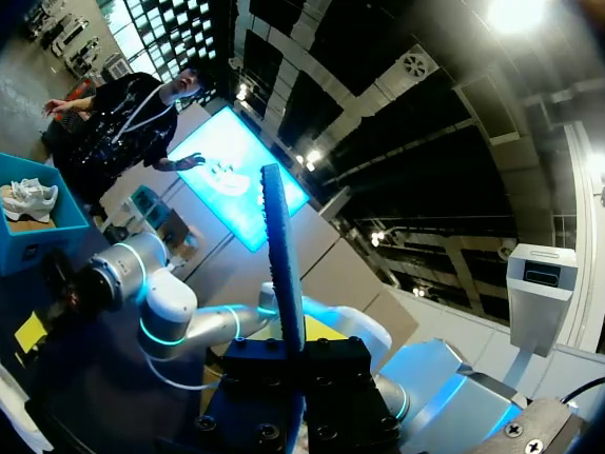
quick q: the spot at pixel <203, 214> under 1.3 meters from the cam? no
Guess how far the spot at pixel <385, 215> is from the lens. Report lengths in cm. Roughly 702.8 centimeters.
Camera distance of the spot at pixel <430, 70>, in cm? That's 309.3 centimeters.
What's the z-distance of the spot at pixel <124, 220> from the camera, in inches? Roughly 65.9 inches.
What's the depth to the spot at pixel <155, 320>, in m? Close to 0.295 meters.
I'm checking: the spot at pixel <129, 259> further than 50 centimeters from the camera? no
